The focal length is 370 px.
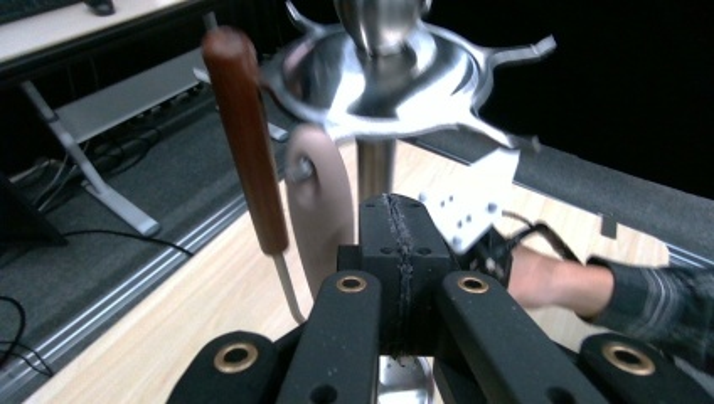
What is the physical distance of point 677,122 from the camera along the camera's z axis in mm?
1197

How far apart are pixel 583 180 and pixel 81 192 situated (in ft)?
7.097

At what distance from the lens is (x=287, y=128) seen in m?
1.906

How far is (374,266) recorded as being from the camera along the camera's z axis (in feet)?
0.257

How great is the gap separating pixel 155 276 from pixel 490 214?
4.499 ft

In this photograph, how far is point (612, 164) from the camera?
1.419 metres

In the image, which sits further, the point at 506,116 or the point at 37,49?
the point at 506,116

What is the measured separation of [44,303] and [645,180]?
2.329 m

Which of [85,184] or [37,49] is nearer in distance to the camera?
[37,49]

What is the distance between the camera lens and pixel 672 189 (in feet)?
4.845

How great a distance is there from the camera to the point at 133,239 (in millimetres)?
1429

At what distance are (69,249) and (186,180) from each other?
50.4 centimetres

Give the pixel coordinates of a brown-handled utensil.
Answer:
[246, 142]

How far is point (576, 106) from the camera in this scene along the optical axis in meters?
1.346

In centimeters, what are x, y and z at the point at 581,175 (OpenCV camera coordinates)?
(94.7, -11.2, 153.2)

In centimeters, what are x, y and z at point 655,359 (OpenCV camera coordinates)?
(4.5, 2.4, 5.4)

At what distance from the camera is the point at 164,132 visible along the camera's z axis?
6.265 ft

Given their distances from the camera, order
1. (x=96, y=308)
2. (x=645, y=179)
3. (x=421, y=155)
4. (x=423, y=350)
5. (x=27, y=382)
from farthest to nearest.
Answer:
1. (x=645, y=179)
2. (x=96, y=308)
3. (x=27, y=382)
4. (x=421, y=155)
5. (x=423, y=350)
